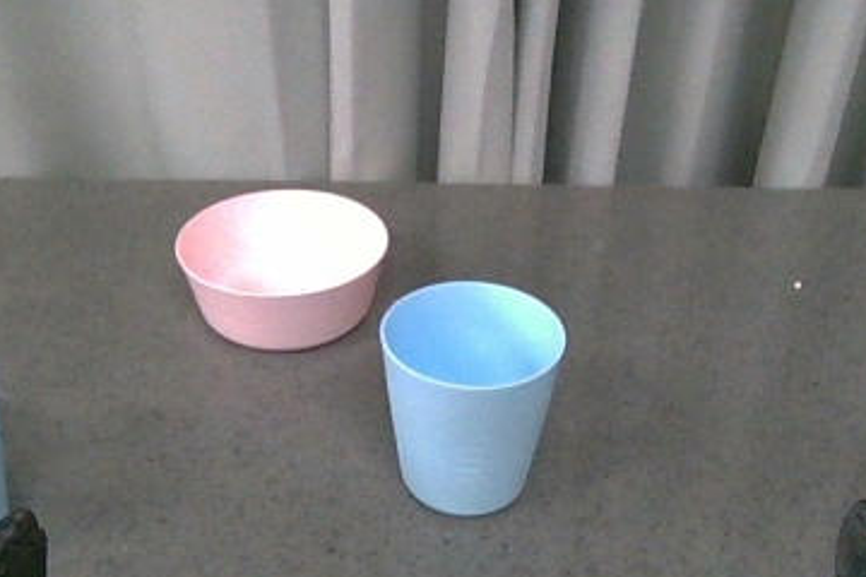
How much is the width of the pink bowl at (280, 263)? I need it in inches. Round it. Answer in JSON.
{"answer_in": 4}
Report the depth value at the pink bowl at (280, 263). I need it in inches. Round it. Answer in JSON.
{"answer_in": 23}
